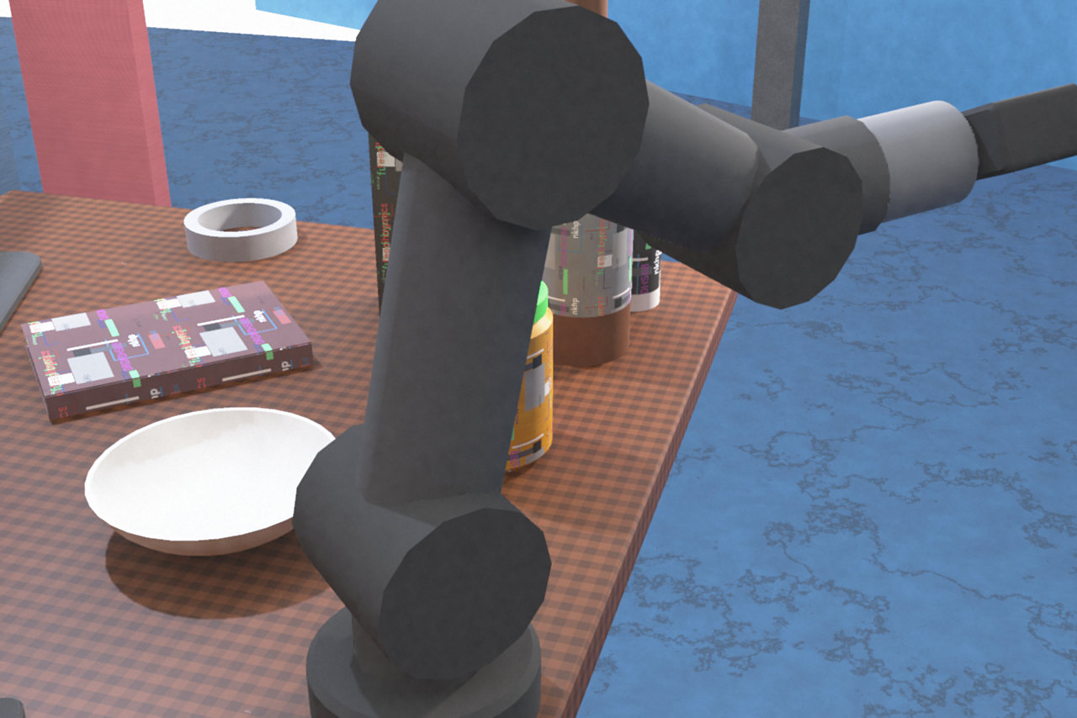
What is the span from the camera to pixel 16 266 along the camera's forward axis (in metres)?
1.108

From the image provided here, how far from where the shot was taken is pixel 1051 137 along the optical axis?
0.693m

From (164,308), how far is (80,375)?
0.118 meters

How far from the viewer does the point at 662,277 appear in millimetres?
1110

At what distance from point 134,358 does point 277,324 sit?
0.357 feet

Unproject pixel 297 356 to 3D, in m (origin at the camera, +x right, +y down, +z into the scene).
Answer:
(-0.178, -0.002, 0.955)

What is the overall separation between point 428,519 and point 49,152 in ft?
6.321

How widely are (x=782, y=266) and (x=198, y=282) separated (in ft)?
1.997

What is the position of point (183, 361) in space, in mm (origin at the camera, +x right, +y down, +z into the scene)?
(-256, 2, 928)

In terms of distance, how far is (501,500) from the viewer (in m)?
0.560

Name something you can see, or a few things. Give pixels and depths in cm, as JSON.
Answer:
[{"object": "book", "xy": [162, 348], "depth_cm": 94.6}]

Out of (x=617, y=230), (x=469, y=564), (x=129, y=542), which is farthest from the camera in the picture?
(x=617, y=230)

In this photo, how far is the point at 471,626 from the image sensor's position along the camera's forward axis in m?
0.566

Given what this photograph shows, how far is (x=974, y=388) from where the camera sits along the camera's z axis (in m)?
2.833

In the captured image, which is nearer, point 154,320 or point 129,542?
point 129,542

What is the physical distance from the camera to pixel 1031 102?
69.0 cm

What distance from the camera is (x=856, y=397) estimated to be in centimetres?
279.9

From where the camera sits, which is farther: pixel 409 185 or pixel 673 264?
pixel 673 264
